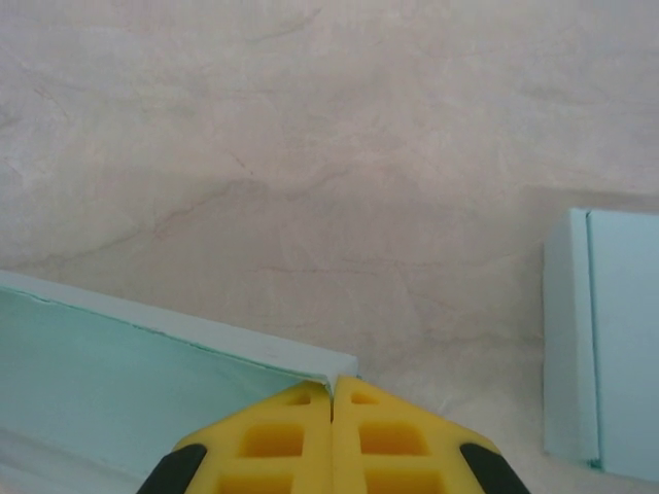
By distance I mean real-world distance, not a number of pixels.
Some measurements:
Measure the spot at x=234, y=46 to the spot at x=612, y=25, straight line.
It's about 253 mm.
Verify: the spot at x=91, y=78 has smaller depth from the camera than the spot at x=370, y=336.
No
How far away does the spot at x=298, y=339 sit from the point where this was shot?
About 212 mm from the camera.
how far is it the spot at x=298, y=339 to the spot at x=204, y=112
It's about 171 mm.
